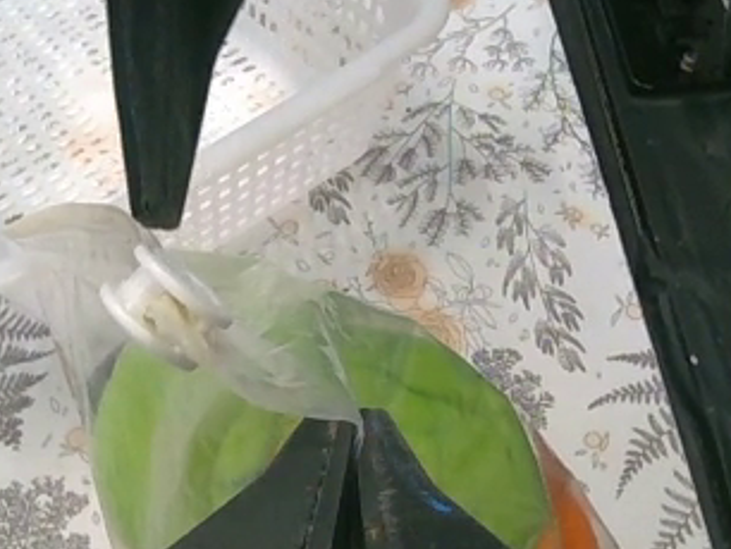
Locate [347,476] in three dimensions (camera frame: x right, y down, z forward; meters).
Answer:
(-0.002, 0.024, 0.112)

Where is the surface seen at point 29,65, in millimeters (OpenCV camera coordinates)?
(-203, -126, 569)

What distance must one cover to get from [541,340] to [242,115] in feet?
0.710

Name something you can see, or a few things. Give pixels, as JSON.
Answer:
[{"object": "white zip slider", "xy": [161, 309]}]

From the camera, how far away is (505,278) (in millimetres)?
465

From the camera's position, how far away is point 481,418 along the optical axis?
0.619 feet

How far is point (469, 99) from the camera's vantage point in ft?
1.768

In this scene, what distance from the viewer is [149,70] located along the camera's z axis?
120 mm

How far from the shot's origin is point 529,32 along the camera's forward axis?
1.871ft

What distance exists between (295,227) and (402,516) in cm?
39.9

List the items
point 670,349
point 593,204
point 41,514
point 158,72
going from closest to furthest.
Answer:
point 158,72, point 41,514, point 670,349, point 593,204

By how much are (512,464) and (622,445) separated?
0.791ft

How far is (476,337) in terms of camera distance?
0.445 meters

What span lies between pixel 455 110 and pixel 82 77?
0.729 feet

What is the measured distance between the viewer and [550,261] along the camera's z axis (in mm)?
469

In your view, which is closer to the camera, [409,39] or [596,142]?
[409,39]

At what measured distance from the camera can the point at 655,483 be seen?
399 millimetres
